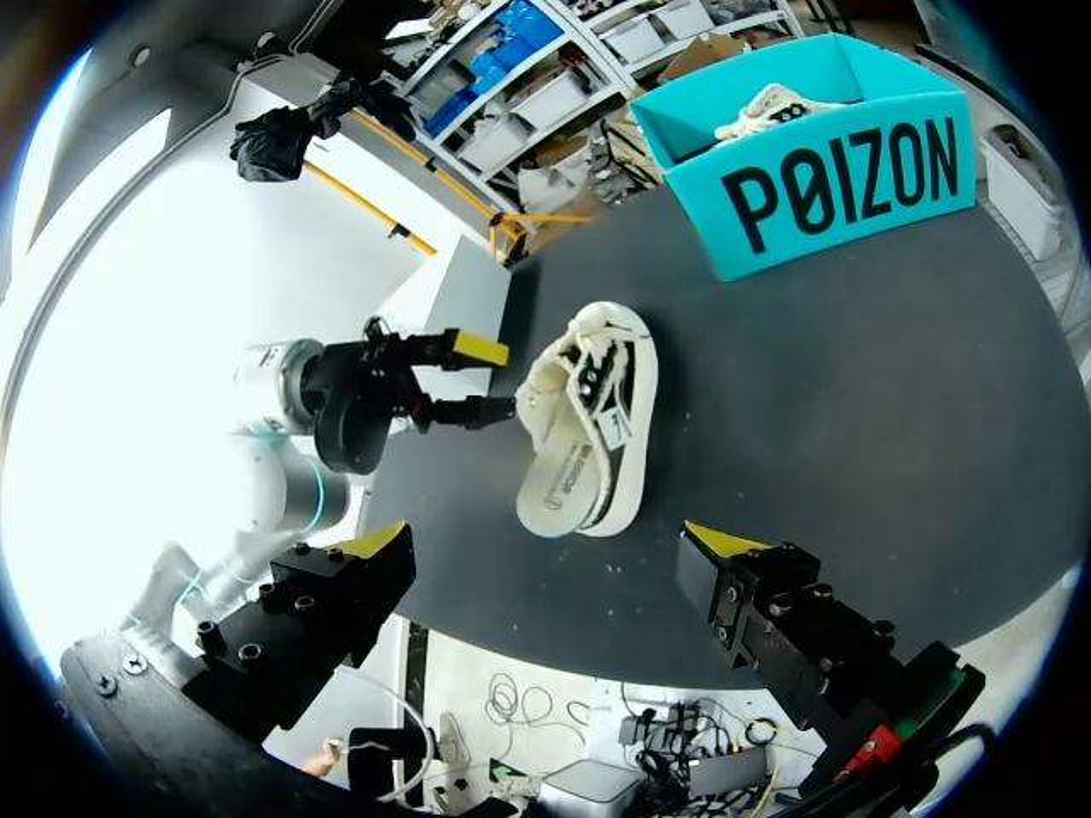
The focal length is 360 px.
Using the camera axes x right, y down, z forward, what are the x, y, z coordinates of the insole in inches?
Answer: 0.4, 3.1, 12.1
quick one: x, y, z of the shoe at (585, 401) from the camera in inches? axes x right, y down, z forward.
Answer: 1.4, -0.1, 12.0
